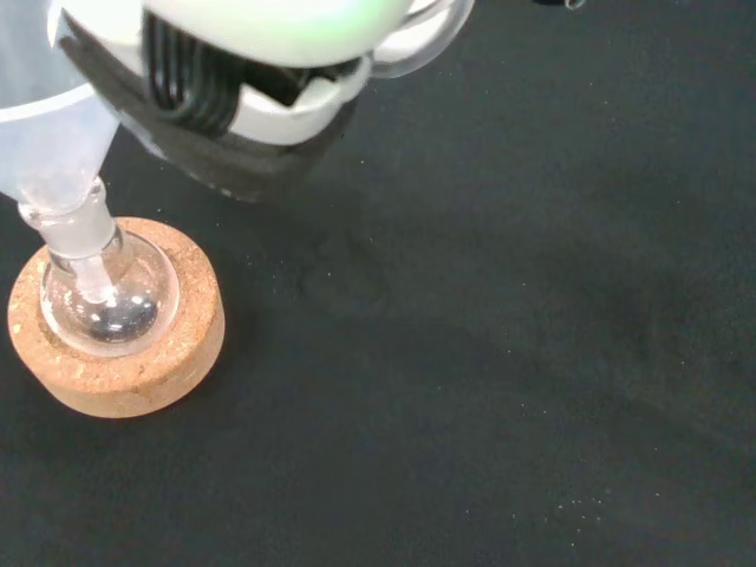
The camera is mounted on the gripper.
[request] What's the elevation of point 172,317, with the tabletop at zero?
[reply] 28mm.
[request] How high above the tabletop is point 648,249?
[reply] 0mm.
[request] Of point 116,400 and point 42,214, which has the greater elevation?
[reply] Point 42,214.
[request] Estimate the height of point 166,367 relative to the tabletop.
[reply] 27mm.
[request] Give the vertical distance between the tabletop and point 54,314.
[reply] 34mm.
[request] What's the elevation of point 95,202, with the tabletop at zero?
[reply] 88mm.
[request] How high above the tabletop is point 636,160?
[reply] 0mm.
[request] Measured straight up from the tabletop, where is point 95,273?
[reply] 56mm.
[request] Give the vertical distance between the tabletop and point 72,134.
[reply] 136mm.
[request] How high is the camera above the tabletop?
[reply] 285mm.
